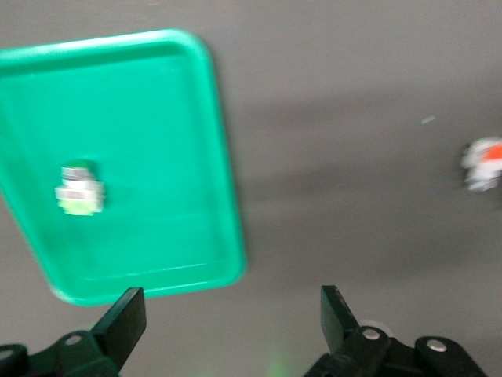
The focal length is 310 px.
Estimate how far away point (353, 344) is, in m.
0.100
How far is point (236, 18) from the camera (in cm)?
32.1
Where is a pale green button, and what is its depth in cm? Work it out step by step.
Location: (78, 191)
Opposite edges: (80, 166), (80, 214)
Size in pixels = 214 - 166 = 48 px
True size ≈ 6.1 cm
Depth = focal length × true size / size in pixels = 310 × 6.1 / 48 = 39.4 cm
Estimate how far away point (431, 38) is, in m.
0.344
